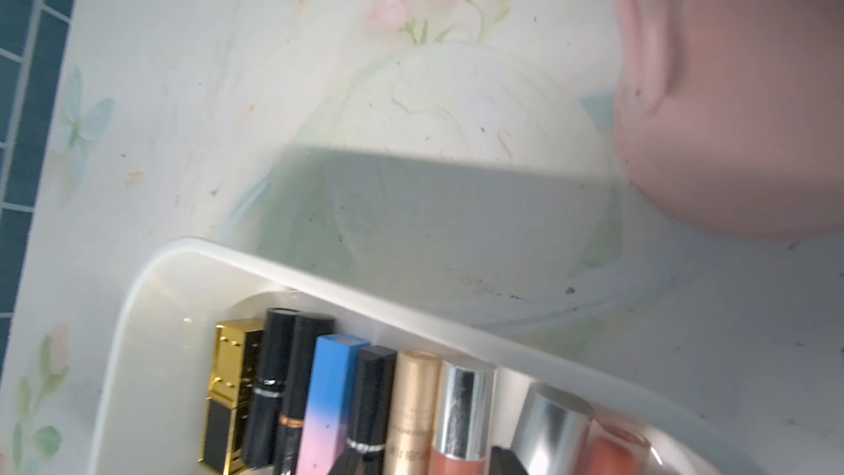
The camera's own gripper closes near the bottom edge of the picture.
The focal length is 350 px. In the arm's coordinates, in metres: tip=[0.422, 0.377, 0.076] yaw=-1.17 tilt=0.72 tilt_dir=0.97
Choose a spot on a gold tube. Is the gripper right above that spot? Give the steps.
Gold tube: pixel (413, 429)
Going straight down, the gripper lands at: (469, 420)
Gap right in the image ≈ -0.024 m
Gap up in the image ≈ -0.006 m
Image right, in the arm's axes = (cos(yaw), sin(yaw)) = (cos(-1.17), sin(-1.17)) = (0.390, -0.921)
Image up, in the arm's axes = (-sin(yaw), cos(yaw)) = (0.921, 0.390)
Move = gap right × image right + gap up × image up = -0.024 × (0.390, -0.921) + (-0.006) × (0.921, 0.390) = (-0.015, 0.020) m
Goal = tip + move = (0.422, 0.377) + (-0.015, 0.020) = (0.407, 0.397) m
Distance to move = √((-0.015)² + 0.020²) = 0.025 m
Lined up (within 0.02 m)? 0.025 ≥ 0.02, so no
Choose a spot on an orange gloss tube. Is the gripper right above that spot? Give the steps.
Orange gloss tube: pixel (456, 460)
Going straight down, the gripper lands at: (469, 420)
Gap right in the image ≈ -0.005 m
Gap up in the image ≈ -0.014 m
Image right, in the arm's axes = (cos(yaw), sin(yaw)) = (cos(-1.17), sin(-1.17)) = (0.390, -0.921)
Image up, in the arm's axes = (-sin(yaw), cos(yaw)) = (0.921, 0.390)
Move = gap right × image right + gap up × image up = -0.005 × (0.390, -0.921) + (-0.014) × (0.921, 0.390) = (-0.015, -0.001) m
Goal = tip + move = (0.422, 0.377) + (-0.015, -0.001) = (0.407, 0.376) m
Distance to move = √((-0.015)² + (-0.001)²) = 0.015 m
Lined up (within 0.02 m)? 0.015 < 0.02, so yes
